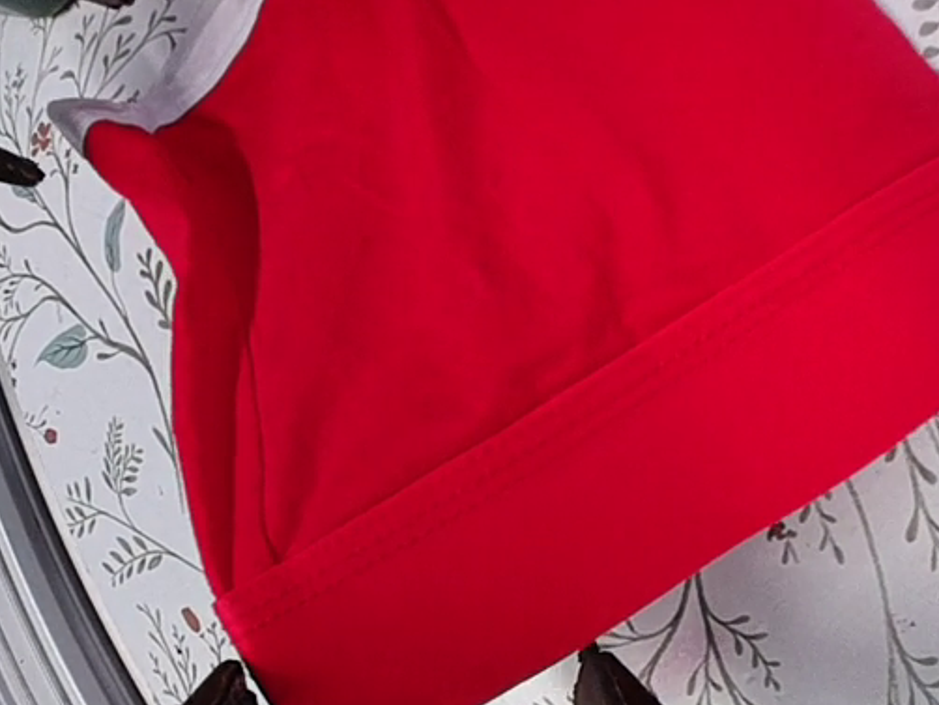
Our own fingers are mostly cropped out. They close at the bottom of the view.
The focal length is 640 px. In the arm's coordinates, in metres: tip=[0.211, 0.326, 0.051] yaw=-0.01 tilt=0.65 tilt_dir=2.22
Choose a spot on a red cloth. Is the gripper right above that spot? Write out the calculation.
Red cloth: at (580, 234)
Going straight down, the gripper lands at: (415, 688)
Error right in the picture ≈ 0.021 m
Error up in the picture ≈ 0.079 m
Picture right, in the arm's axes = (cos(yaw), sin(yaw)) = (cos(-0.01), sin(-0.01)) = (1.000, -0.010)
Picture up, in the arm's axes = (-sin(yaw), cos(yaw)) = (0.010, 1.000)
Move = error right × picture right + error up × picture up = 0.021 × (1.000, -0.010) + 0.079 × (0.010, 1.000) = (0.022, 0.079) m
New position = tip + move = (0.211, 0.326) + (0.022, 0.079) = (0.233, 0.405) m
Length of the move = √(0.022² + 0.079²) = 0.082 m
Lined up (within 0.02 m)? 0.082 ≥ 0.02, so no
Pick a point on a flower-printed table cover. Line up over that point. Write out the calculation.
Flower-printed table cover: at (829, 657)
Going straight down, the gripper lands at: (415, 688)
Error right in the picture ≈ 0.074 m
Error up in the picture ≈ -0.010 m, ignoring height (the point only appears above the landing spot because of the viewpoint)
Picture right, in the arm's axes = (cos(yaw), sin(yaw)) = (cos(-0.01), sin(-0.01)) = (1.000, -0.010)
Picture up, in the arm's axes = (-sin(yaw), cos(yaw)) = (0.010, 1.000)
Move = error right × picture right + error up × picture up = 0.074 × (1.000, -0.010) + (-0.010) × (0.010, 1.000) = (0.074, -0.011) m
New position = tip + move = (0.211, 0.326) + (0.074, -0.011) = (0.285, 0.315) m
Length of the move = √(0.074² + (-0.011)²) = 0.075 m
Lined up before moving (within 0.02 m)? 0.075 ≥ 0.02, so no
